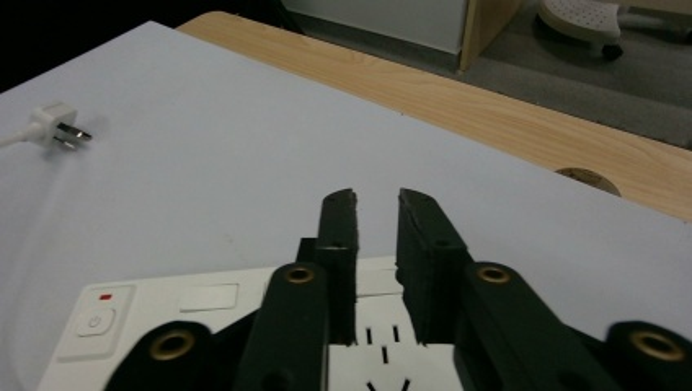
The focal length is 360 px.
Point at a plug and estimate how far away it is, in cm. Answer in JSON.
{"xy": [51, 127], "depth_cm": 29.7}
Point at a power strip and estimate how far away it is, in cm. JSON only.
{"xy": [126, 307], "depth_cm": 18.6}
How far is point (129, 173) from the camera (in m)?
0.291
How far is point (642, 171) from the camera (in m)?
0.268
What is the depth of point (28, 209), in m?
0.276
